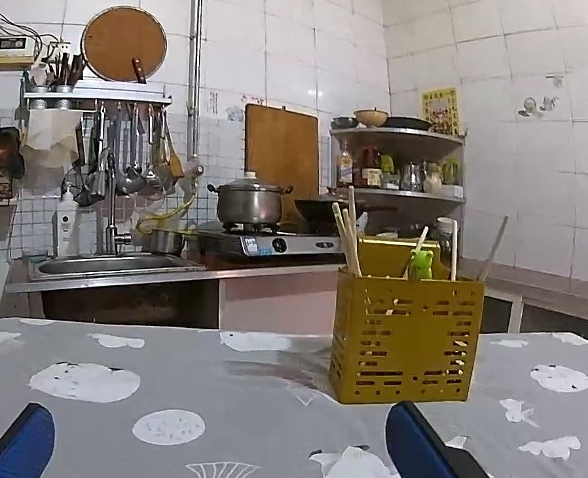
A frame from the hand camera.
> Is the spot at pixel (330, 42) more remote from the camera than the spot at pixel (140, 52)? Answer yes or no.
yes
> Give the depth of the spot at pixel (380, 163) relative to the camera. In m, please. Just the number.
2.12
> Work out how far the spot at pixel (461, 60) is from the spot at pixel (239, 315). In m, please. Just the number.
1.89
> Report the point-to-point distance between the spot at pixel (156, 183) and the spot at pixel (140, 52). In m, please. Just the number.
0.59
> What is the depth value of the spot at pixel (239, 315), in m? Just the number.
1.27
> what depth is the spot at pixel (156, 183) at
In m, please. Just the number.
1.54
